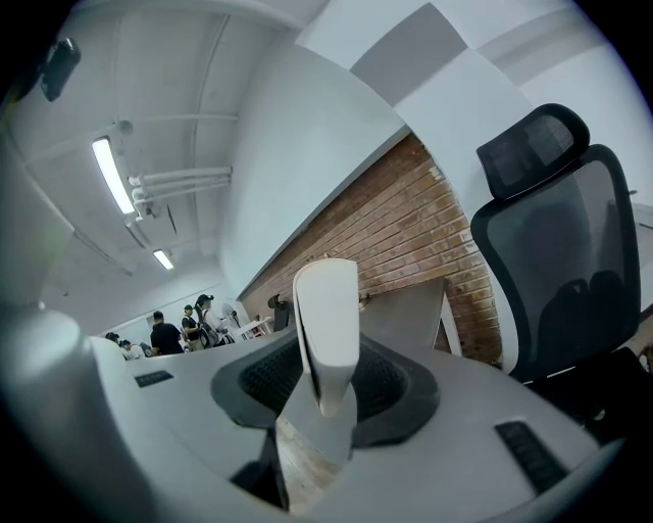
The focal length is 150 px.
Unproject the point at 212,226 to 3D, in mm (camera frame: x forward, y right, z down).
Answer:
(3254, -2796, -811)

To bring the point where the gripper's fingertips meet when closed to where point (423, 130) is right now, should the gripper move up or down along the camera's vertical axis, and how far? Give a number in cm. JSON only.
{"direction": "up", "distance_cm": 50.3}

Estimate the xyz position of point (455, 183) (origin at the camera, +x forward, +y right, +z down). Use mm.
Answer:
(392, 429, -252)

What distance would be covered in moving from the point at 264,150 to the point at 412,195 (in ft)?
4.04

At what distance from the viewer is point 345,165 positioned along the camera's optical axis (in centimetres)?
70.7

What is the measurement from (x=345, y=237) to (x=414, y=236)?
1.464 ft

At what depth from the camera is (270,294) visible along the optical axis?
2356 mm

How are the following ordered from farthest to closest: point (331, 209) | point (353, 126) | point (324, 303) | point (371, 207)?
point (331, 209) → point (371, 207) → point (353, 126) → point (324, 303)

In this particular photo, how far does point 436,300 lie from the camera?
1.767 ft

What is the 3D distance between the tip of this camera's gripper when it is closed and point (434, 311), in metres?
0.58

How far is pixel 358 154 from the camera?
2.096 feet

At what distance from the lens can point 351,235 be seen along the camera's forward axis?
98.9cm

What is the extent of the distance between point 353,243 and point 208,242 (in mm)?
4543

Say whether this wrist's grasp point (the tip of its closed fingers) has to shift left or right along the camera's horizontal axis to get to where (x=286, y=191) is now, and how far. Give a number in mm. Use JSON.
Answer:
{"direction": "left", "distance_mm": 295}

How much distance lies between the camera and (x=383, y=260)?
887 millimetres

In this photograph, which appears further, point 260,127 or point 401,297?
point 260,127

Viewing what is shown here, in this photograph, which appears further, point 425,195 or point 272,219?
point 272,219

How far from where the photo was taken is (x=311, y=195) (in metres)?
0.93

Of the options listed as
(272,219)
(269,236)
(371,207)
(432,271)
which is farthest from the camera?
(269,236)

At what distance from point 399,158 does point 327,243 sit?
28.91 inches

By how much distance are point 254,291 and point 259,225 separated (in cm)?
192.3

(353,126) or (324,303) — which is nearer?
(324,303)

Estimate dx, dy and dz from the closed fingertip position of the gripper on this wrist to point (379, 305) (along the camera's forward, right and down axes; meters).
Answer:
(0.694, 0.296, 0.203)

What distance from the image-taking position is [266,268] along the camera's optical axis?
2130 mm

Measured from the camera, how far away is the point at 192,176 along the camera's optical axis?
147.3cm

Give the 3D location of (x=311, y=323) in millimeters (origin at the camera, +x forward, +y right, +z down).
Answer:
(84, -8, 37)

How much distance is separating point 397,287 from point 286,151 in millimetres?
1182
